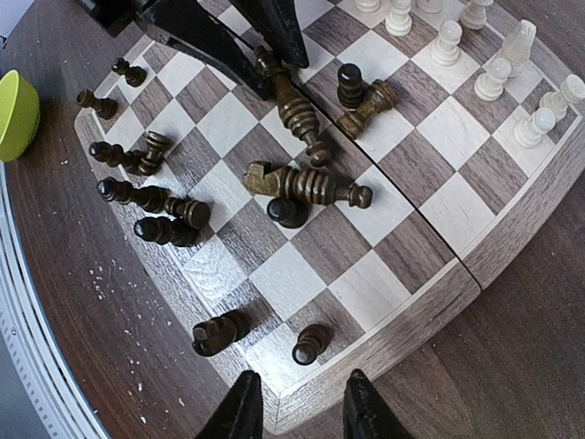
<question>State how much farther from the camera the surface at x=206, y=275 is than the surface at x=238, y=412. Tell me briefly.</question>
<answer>Estimated 4.0 inches.</answer>
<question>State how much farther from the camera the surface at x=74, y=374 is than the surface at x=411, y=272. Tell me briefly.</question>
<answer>Estimated 3.2 inches.</answer>
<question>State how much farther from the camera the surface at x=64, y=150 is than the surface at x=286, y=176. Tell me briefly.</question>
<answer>Estimated 4.0 inches.</answer>
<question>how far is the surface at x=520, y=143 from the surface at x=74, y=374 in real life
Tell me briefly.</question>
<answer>They're about 15.7 inches apart.</answer>
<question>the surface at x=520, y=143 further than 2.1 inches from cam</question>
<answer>Yes.</answer>
